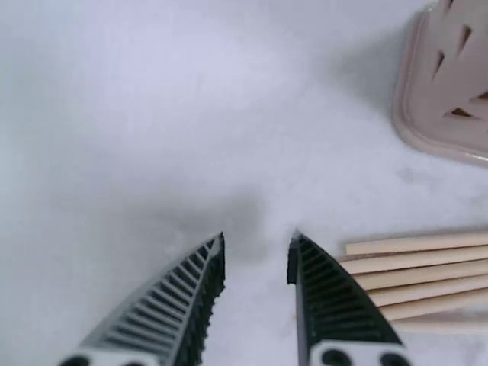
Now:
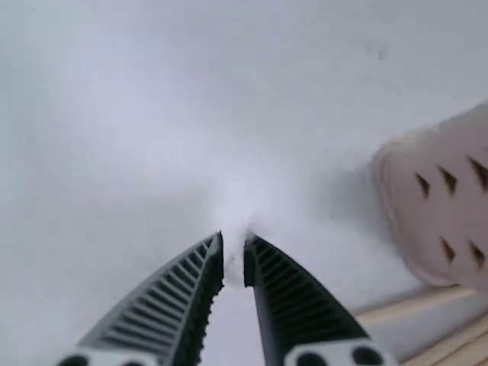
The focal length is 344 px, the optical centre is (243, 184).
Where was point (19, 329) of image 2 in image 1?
[70, 265]
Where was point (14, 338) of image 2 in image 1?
[63, 273]
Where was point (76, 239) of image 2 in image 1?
[135, 173]
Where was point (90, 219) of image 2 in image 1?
[149, 154]
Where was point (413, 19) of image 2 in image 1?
out of view
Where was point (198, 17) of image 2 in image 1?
out of view
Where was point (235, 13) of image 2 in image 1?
out of view
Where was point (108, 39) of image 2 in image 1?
out of view
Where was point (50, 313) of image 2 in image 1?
[104, 248]
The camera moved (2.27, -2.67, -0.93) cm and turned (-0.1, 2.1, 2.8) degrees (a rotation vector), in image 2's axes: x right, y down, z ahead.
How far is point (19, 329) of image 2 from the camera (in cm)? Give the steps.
In image 1: (70, 265)
Lens distortion: small
Without the rotation = (70, 265) rotated by (0.1, -2.1, -2.8) degrees = (58, 275)
Shift in y = 275 - 329 = -54 px
Pixels from centre = 275 - 184 = 91 px
Depth = (focal length * move down - pixels from centre * move ahead) / shift = (344 * (-2.67) - 91 * (-0.93)) / (-54) = (-918.48 - (-84.63)) / (-54) = -833.85 / (-54) = 15.4 cm
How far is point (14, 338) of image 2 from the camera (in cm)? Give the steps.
In image 1: (63, 273)
Lens distortion: small
Without the rotation = (63, 273) rotated by (0.1, -2.1, -2.8) degrees = (51, 283)
Shift in y = 283 - 338 = -55 px
Pixels from centre = 283 - 184 = 99 px
Depth = (focal length * move down - pixels from centre * move ahead) / shift = (344 * (-2.67) - 99 * (-0.93)) / (-55) = (-918.48 - (-92.07)) / (-55) = -826.41 / (-55) = 15.0 cm
